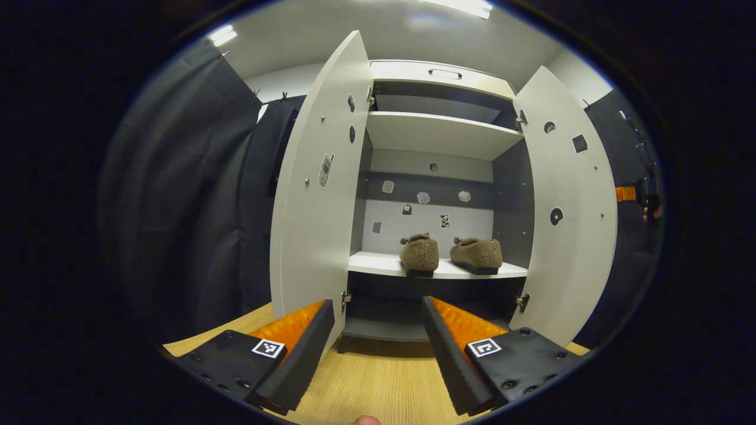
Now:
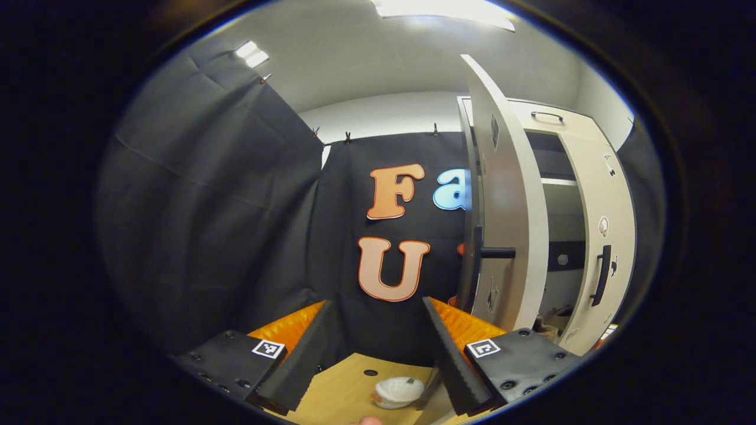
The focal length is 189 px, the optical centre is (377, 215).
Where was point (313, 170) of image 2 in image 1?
[249, 124]
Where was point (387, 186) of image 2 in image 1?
hidden
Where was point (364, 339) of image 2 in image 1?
hidden
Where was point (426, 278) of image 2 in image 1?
hidden
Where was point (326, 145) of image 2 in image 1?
[264, 104]
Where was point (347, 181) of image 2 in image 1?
[277, 132]
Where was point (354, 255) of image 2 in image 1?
hidden
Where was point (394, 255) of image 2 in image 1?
hidden
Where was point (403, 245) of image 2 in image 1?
hidden
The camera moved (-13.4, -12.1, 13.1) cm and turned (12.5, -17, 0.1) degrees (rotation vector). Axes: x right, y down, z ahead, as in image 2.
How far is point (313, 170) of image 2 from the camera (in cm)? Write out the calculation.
In image 1: (249, 124)
Lens distortion: too large to triangulate
Depth by eye ≈ 103.8 cm
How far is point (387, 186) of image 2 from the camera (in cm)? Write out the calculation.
In image 1: hidden, so can't triangulate
Depth by eye ≈ 101.9 cm
